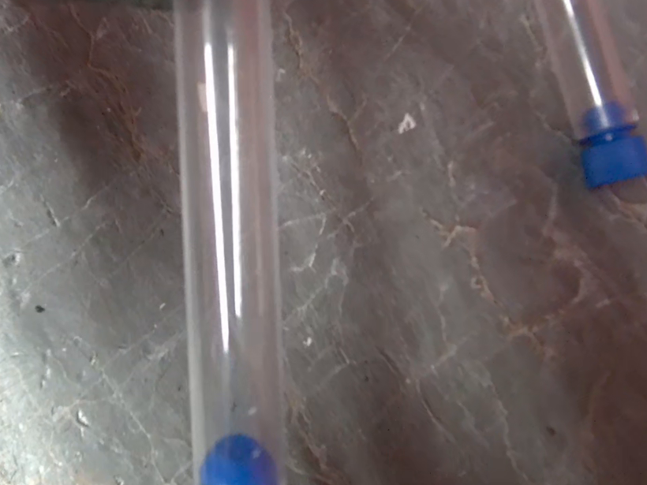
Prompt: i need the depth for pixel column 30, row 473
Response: 0.137 metres.

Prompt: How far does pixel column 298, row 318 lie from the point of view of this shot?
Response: 0.155 metres.

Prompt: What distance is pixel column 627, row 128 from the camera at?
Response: 0.169 metres.

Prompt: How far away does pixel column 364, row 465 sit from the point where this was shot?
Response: 0.155 metres.

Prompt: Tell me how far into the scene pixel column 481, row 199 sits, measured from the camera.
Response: 0.169 metres.

